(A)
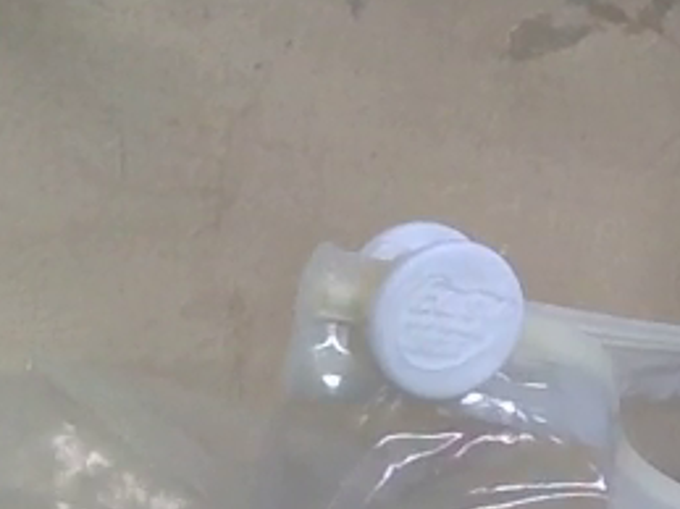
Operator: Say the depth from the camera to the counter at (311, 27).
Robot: Approximately 367 millimetres.
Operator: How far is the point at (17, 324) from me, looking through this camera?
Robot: 335 millimetres.
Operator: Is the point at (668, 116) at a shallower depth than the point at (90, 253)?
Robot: no
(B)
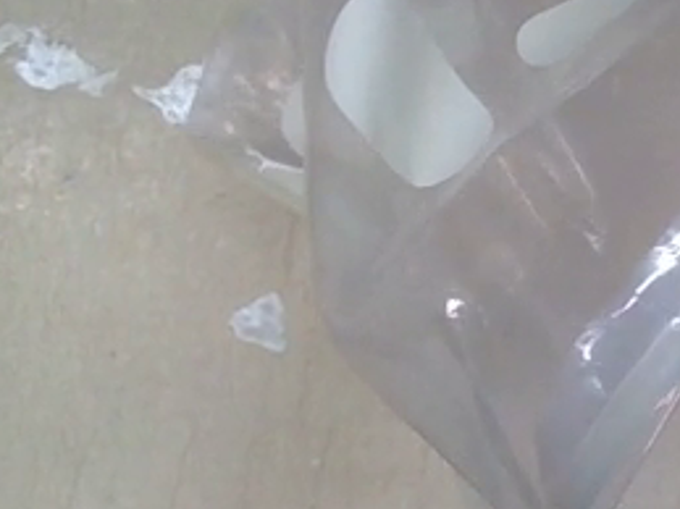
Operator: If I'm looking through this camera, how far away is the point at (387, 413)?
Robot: I'd say 359 millimetres.
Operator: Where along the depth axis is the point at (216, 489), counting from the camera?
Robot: Its depth is about 362 millimetres.
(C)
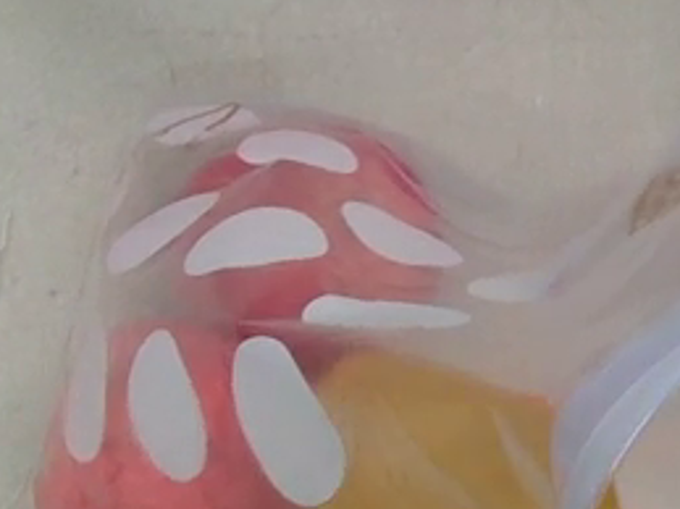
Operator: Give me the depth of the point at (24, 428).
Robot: 358 millimetres.
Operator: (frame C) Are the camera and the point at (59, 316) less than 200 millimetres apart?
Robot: no
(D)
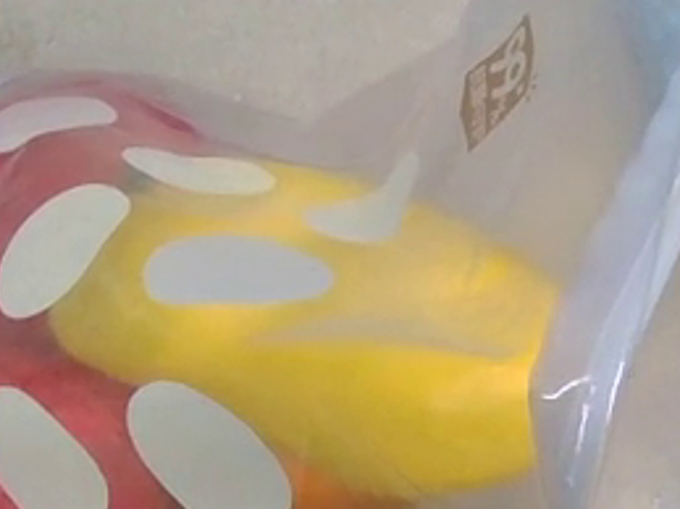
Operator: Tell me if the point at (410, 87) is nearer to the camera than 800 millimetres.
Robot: yes
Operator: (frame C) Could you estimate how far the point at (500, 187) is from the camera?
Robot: 391 millimetres from the camera.
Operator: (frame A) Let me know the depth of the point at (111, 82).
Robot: Maybe 348 millimetres.
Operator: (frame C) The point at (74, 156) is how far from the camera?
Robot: It's about 367 millimetres away.
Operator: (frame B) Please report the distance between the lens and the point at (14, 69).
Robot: I'd say 353 millimetres.
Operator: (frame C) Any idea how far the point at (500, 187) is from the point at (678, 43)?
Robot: Around 90 millimetres, point to point.
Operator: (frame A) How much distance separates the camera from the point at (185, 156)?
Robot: 352 millimetres or so.
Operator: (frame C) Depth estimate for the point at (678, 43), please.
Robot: I'd say 407 millimetres.
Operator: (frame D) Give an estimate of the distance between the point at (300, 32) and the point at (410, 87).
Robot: I'd say 37 millimetres.
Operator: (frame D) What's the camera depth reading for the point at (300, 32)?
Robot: I'd say 375 millimetres.
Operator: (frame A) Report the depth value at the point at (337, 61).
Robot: 368 millimetres, roughly.
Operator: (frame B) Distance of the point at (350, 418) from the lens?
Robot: 359 millimetres, roughly.
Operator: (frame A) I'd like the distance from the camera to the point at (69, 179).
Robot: That's 342 millimetres.
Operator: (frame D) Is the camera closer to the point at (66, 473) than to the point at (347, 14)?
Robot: yes
